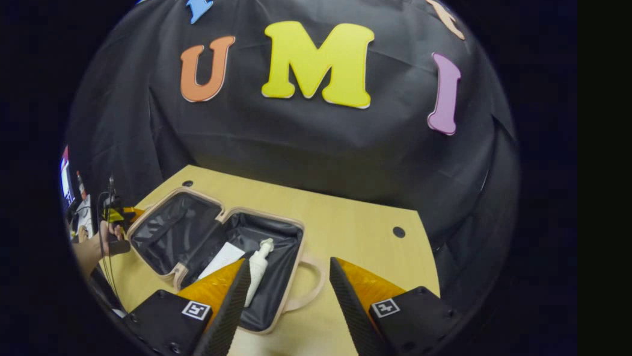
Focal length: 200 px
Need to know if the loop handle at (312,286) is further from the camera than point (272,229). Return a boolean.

False

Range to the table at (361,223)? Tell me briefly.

Looks like 0.627 metres.

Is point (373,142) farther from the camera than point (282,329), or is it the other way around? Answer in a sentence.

Point (373,142) is the farther one.

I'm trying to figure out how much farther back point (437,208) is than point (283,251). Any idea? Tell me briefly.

0.307 metres more distance.

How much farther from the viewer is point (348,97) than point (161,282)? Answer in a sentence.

I'd say 0.300 metres.

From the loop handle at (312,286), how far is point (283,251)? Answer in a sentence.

I'd say 0.122 metres.

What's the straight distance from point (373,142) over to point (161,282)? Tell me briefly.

Around 0.774 metres.

